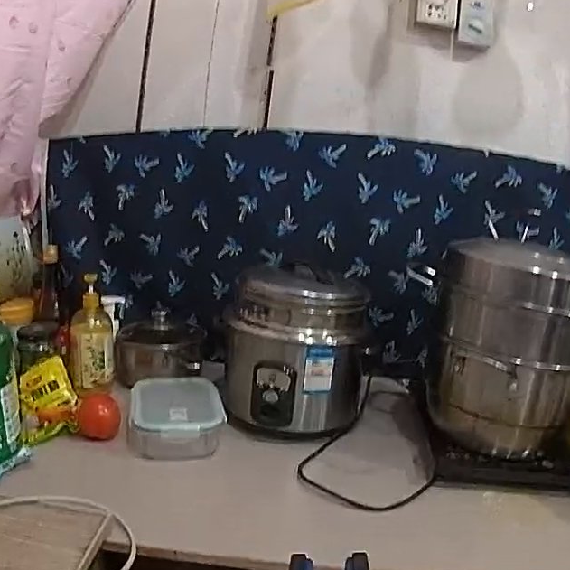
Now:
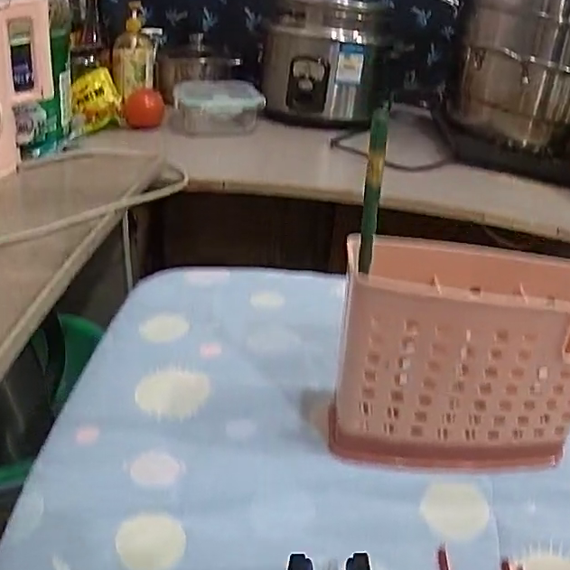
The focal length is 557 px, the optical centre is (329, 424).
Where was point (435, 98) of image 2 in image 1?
[416, 373]
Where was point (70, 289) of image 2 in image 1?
out of view
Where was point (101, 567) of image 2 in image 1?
out of view
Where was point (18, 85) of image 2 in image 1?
out of view
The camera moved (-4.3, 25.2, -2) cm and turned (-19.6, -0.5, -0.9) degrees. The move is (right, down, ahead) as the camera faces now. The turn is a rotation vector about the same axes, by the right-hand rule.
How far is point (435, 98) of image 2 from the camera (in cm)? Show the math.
In image 1: (416, 373)
Lens distortion: too large to triangulate
Depth by eye ≈ 114.1 cm
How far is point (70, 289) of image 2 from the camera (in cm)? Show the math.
In image 1: out of view, so can't triangulate
Depth by eye ≈ 76.2 cm
